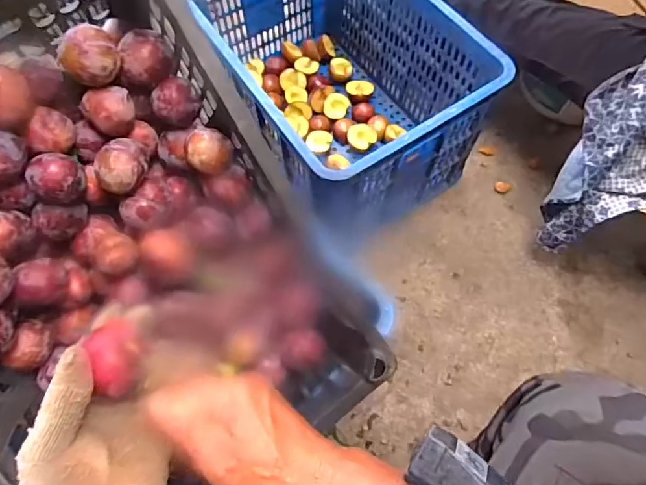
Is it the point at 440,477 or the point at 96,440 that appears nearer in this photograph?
the point at 440,477

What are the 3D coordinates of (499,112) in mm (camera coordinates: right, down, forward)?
(413, -308, 1104)

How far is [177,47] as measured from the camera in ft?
1.62

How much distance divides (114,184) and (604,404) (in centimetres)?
44.9

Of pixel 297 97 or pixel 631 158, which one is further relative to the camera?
pixel 297 97

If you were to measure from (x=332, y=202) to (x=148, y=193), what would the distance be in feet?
1.06

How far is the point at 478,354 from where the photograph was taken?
859 millimetres

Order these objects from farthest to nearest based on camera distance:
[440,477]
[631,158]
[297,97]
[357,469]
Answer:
[297,97], [631,158], [357,469], [440,477]

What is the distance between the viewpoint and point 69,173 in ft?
1.45

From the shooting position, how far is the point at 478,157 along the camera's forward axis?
102.0cm

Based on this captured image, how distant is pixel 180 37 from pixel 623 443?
53.0 centimetres

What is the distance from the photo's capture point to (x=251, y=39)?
1051 mm

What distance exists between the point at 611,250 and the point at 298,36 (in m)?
0.82

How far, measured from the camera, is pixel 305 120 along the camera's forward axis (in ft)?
3.35

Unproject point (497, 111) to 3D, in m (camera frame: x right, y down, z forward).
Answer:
(0.409, -0.309, 1.102)

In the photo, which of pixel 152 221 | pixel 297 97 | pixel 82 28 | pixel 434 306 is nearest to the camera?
pixel 82 28

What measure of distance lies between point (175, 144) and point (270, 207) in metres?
0.13

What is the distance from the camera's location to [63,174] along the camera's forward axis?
43.9 centimetres

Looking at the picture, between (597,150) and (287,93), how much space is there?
62.5cm

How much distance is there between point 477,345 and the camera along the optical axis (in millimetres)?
866

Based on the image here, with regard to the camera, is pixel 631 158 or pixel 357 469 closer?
pixel 357 469

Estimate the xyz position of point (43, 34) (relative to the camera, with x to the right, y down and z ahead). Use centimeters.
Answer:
(-27.5, -20.5, 43.6)

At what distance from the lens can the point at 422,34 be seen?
85.6 cm
